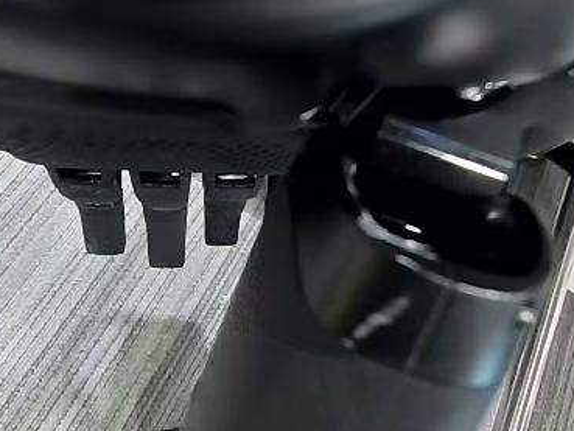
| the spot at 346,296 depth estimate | 2.4 in |
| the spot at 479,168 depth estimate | 2.6 in |
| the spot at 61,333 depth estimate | 21.8 in |
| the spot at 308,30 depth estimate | 2.2 in |
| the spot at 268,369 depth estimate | 2.8 in |
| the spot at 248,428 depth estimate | 3.0 in |
